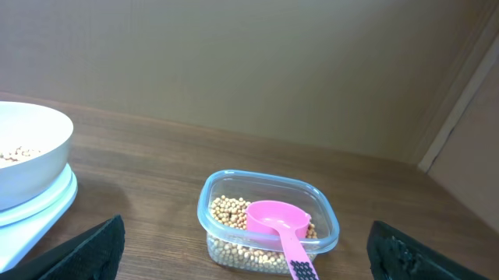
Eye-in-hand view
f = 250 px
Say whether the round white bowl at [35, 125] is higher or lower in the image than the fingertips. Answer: The round white bowl at [35, 125] is higher in the image.
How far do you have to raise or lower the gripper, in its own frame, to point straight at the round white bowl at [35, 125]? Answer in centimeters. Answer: The up/down move of the end effector in its own frame that lines it up with the round white bowl at [35, 125] is 5.0 centimeters down.
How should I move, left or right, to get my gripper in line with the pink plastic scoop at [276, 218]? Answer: Right!
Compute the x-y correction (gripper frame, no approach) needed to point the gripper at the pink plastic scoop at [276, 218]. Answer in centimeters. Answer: Shift 3.7 centimeters to the right and 15.8 centimeters down.
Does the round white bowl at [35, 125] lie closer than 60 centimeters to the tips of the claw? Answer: yes
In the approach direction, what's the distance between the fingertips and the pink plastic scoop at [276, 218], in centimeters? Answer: Something like 18.4 centimeters.
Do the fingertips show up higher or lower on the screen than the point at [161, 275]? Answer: In the picture, the fingertips appear higher than the point at [161, 275].
